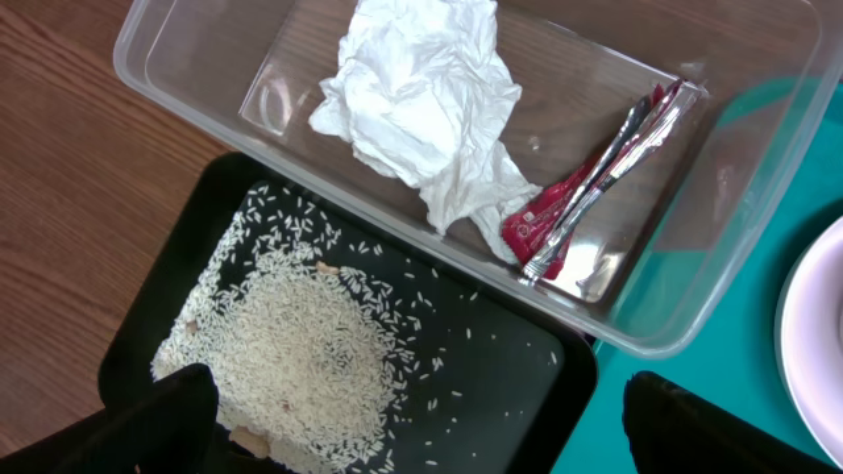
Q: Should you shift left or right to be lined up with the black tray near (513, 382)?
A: right
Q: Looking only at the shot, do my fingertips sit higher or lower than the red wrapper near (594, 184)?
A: Lower.
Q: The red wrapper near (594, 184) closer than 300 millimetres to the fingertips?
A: Yes.
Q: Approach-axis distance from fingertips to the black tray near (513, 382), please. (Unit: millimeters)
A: 138
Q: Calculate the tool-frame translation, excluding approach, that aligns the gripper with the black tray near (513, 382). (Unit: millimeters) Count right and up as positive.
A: [59, -134]
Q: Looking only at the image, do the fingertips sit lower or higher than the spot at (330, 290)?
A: Lower.
